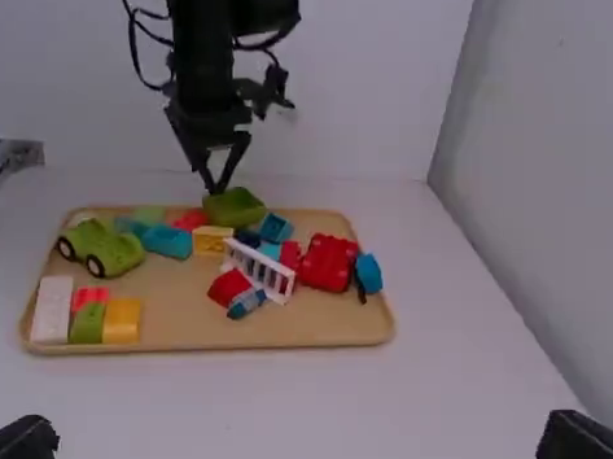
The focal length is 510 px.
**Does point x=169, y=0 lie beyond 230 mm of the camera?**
Yes

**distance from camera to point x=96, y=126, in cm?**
Roughly 77 cm

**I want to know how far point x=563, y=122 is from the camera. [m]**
Roughly 0.59 m

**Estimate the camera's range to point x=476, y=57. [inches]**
Roughly 31 in

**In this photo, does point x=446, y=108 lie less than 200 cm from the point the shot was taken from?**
Yes

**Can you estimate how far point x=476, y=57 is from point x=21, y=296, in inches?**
Roughly 28 in

